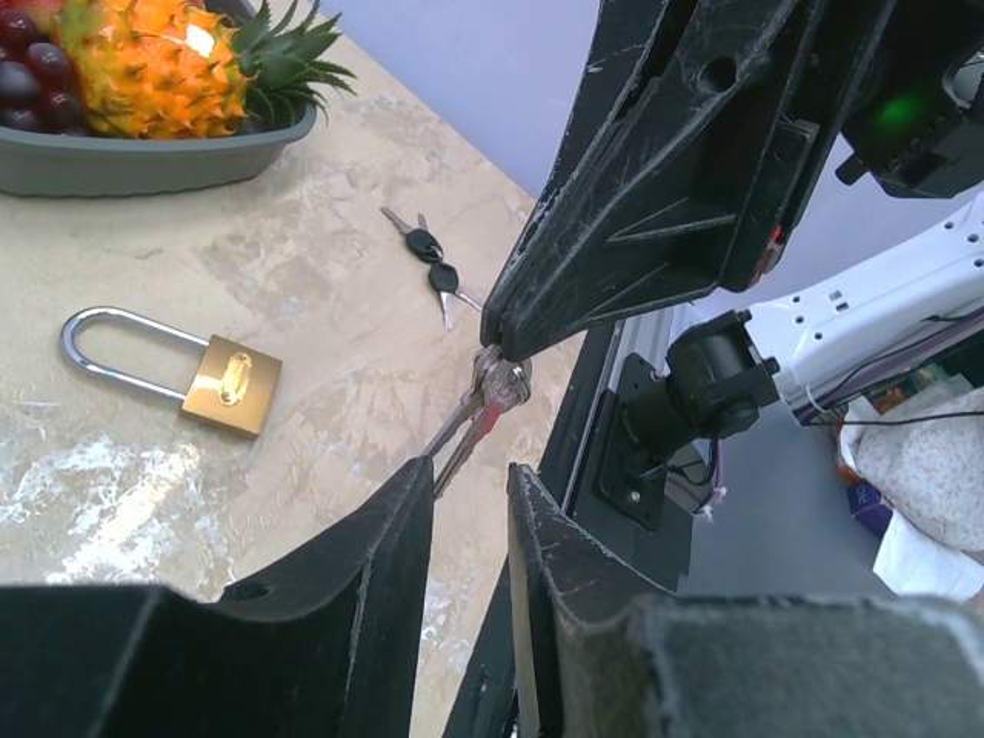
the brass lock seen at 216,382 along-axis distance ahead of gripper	5.9 in.
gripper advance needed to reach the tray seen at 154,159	10.2 in.
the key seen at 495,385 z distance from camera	5.9 in.
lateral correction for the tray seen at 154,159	Left 7.9 in.
